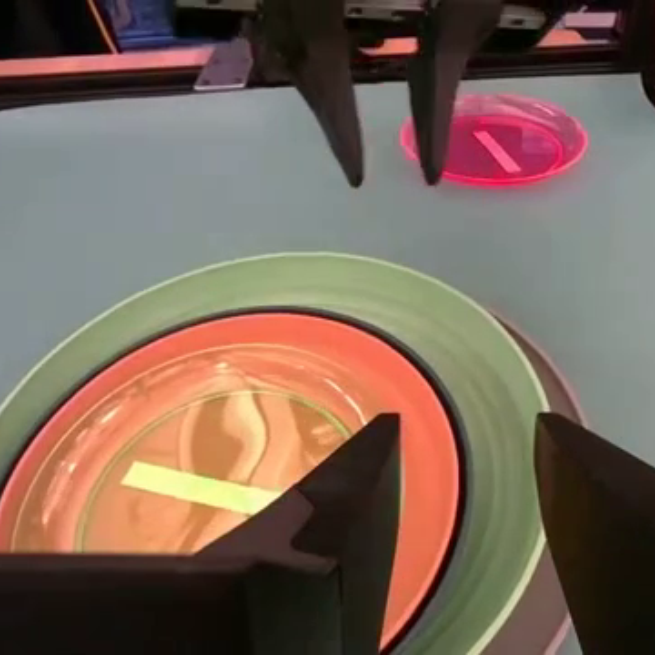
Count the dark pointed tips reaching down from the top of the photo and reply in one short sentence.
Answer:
There are two dark pointed tips reaching down from the top.
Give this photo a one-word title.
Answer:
Dishes
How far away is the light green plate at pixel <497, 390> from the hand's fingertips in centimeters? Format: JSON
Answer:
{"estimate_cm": 19}
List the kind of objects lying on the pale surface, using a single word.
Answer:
Plates
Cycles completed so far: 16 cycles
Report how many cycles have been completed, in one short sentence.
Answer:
16 cycles have been completed.
